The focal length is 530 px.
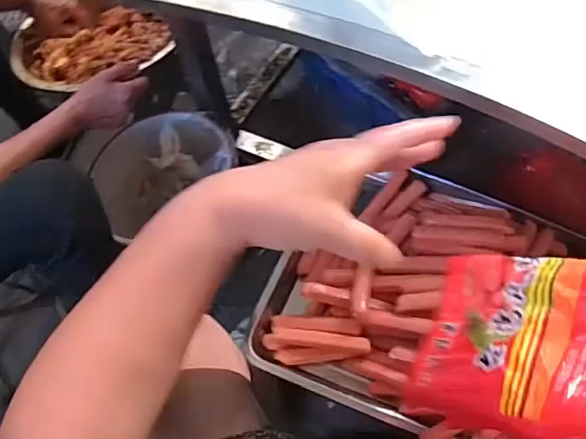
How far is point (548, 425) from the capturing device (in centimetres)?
28.9

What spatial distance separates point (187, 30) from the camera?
2.451 ft

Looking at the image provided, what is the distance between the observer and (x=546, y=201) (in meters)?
0.808

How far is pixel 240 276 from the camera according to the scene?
992 mm

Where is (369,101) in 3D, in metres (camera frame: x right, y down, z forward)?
(0.131, -0.215, 0.935)

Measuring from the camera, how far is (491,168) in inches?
33.09

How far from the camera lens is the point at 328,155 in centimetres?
31.4

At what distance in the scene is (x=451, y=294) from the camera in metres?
0.444

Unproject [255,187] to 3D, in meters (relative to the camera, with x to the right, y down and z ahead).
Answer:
(-0.022, -0.019, 0.303)

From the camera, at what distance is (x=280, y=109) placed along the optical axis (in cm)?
116.3

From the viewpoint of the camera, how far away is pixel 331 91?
101.0cm
